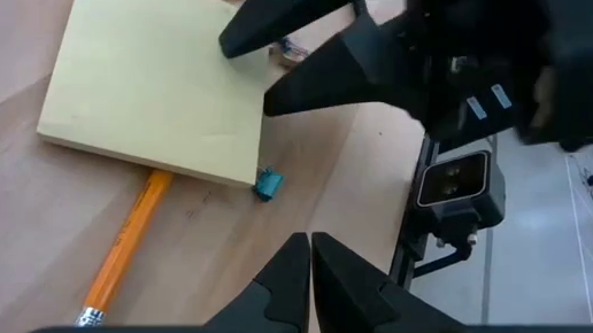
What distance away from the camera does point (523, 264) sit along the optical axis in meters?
2.594

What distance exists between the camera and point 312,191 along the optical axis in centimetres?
20.1

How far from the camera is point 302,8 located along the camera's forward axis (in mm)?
139

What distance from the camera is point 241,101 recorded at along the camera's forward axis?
6.18 inches

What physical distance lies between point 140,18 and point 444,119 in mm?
155

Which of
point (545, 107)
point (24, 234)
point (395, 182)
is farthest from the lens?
point (395, 182)

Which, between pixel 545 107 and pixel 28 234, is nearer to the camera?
pixel 28 234

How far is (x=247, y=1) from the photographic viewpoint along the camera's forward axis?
149mm

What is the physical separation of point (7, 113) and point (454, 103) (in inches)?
7.58

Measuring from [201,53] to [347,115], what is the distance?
0.397ft

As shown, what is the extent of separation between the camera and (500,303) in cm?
222.1

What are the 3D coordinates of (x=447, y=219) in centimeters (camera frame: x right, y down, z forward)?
(9.4, 3.3, 23.4)

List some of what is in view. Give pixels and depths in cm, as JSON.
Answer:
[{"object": "orange pencil", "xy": [124, 249], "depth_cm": 12.2}]

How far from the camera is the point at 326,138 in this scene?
22.6 cm

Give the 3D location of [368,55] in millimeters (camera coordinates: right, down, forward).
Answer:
(35, -54, 186)

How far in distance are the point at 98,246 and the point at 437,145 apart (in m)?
0.282

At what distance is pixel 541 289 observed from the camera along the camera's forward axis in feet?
8.622

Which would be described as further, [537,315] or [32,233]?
[537,315]
